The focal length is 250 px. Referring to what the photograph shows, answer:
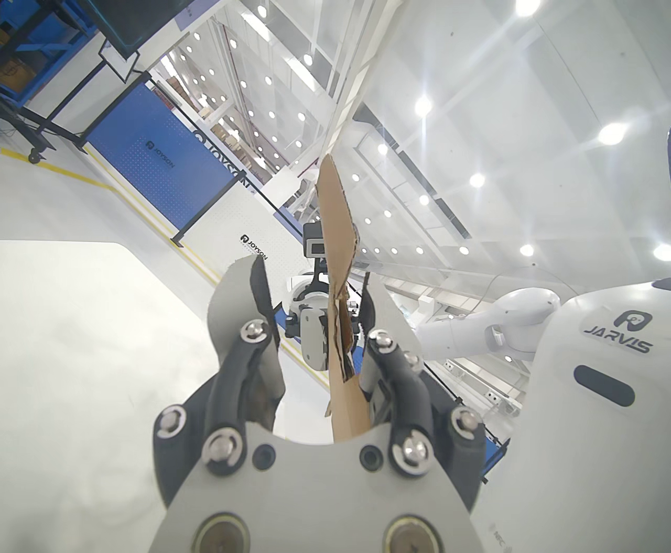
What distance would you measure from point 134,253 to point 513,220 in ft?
16.949

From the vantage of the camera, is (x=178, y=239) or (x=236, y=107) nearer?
(x=178, y=239)

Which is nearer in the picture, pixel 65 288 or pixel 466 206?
pixel 65 288

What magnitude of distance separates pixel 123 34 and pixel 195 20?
1.344 meters

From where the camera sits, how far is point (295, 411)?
7.089ft

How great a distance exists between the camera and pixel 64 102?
82.07 inches

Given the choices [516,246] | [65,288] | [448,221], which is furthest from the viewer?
[448,221]

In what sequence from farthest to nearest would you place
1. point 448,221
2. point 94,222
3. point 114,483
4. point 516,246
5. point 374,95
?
point 448,221
point 516,246
point 374,95
point 94,222
point 114,483

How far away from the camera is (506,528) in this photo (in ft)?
0.905

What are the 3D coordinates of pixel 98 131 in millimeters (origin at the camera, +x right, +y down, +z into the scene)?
(-2492, -1672, 2614)

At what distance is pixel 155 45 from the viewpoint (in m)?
2.346

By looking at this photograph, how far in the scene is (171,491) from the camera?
0.174ft

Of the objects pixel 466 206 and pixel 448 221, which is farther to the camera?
pixel 448 221

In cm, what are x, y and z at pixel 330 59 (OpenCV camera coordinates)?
(15.3, -352.1, 382.6)

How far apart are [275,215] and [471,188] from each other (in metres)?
3.310

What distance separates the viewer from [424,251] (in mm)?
6338

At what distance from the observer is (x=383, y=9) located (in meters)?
2.637

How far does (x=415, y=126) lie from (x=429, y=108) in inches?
13.94

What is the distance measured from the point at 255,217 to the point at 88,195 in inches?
60.04

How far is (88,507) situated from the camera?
0.195 metres

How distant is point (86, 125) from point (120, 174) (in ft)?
2.050

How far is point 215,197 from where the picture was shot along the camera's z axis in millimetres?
2852

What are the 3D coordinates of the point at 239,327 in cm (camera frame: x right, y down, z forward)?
(-3.1, 1.7, 9.5)
